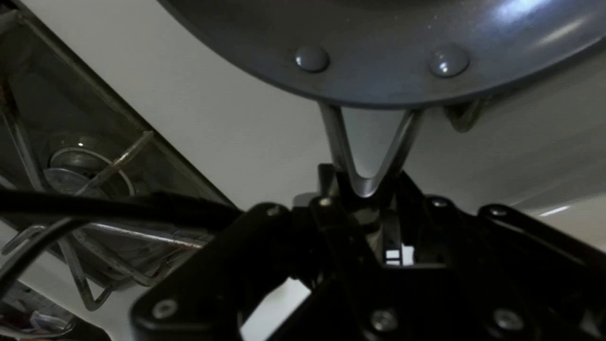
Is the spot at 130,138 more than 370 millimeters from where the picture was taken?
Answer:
Nope.
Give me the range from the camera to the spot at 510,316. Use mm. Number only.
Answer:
72
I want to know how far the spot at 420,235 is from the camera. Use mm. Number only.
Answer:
117
